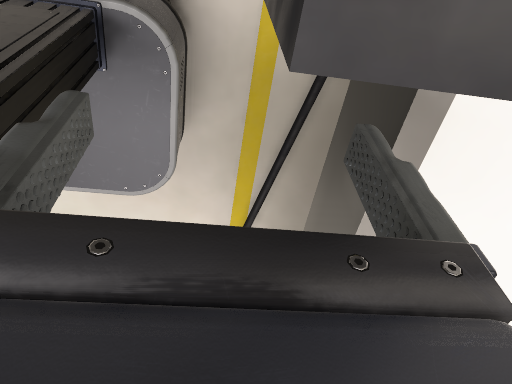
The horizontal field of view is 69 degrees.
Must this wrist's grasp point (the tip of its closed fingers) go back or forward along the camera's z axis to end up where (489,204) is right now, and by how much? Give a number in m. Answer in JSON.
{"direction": "forward", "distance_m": 0.103}

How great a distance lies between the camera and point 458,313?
0.231 feet

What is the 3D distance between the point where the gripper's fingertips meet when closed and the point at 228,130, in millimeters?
1023

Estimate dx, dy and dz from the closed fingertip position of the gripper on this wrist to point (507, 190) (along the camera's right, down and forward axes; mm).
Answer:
(186, 26, 96)

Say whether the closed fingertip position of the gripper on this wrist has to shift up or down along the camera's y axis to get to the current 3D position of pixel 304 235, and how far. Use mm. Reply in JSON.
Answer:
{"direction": "down", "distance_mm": 37}

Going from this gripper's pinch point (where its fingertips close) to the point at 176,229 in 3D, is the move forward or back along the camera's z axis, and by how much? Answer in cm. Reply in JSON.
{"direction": "back", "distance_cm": 8.5}

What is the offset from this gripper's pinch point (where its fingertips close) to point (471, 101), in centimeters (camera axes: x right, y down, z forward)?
(13.7, -2.5, 5.3)

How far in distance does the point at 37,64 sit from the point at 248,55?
633mm

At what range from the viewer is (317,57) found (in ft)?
0.209

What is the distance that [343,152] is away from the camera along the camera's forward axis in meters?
0.434

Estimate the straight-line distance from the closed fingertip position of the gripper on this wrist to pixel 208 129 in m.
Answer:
1.024

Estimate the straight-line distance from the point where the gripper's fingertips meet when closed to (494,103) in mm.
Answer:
162

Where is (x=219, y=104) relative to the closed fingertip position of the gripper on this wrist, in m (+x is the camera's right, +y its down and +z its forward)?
(-0.096, -0.234, 0.952)

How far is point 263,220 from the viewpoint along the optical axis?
1.409 m

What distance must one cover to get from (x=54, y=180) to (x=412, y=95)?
0.877ft

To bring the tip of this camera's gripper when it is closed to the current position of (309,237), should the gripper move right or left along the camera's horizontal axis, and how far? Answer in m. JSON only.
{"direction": "right", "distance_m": 0.024}

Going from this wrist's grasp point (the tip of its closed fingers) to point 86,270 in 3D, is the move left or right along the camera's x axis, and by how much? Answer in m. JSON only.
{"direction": "left", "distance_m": 0.017}

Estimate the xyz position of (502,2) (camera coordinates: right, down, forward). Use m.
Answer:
(0.040, -0.031, 0.060)

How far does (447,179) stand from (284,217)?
3.814 feet

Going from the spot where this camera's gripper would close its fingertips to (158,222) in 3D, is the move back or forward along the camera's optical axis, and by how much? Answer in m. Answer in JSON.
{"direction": "back", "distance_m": 0.084}
